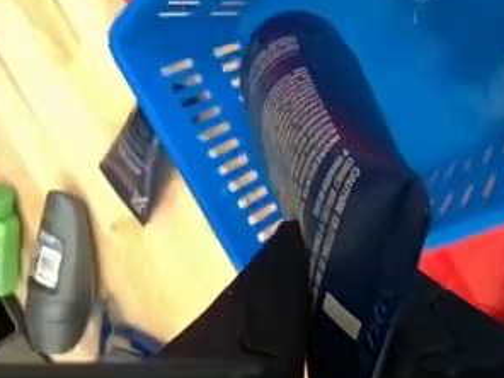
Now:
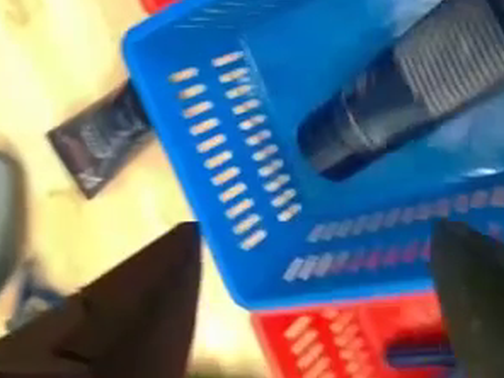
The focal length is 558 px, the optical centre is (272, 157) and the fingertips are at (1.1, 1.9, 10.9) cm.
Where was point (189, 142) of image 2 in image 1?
[199, 143]
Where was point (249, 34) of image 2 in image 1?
[250, 17]
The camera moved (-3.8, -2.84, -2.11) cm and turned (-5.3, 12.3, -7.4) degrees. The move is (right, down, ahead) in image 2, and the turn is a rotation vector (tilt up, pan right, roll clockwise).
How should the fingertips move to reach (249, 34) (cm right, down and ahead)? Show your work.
In image 1: (250, 17)
Lens distortion: small
Corrected for the turn = (250, 17) rotated by (5.3, -12.3, 7.4) degrees = (148, -54)
Disparity in x = 148 − 249 = -101 px
Pixels from centre = 148 − 272 = -124 px
Depth = (focal length × move right − pixels from centre × move ahead) / disparity = (558 × (-3.8) − (-124) × (-2.11)) / (-101) = (-2120.4 − 261.64) / (-101) = -2382.04 / (-101) = 23.6 cm
Right of the camera = (x − centre x) × depth / focal length = (249 − 272) × 23.6 / 558 = -1.0 cm
Down from the camera = (y − centre y) × depth / focal length = (34 − 157) × 23.6 / 558 = -5.2 cm
From the fingertips = (right, down, depth) − fingertips = (-1.0, -5.2, 23.6) − (1.1, 1.9, 10.9) = (-2.1, -7.1, 12.7) cm
Between the fingers? no
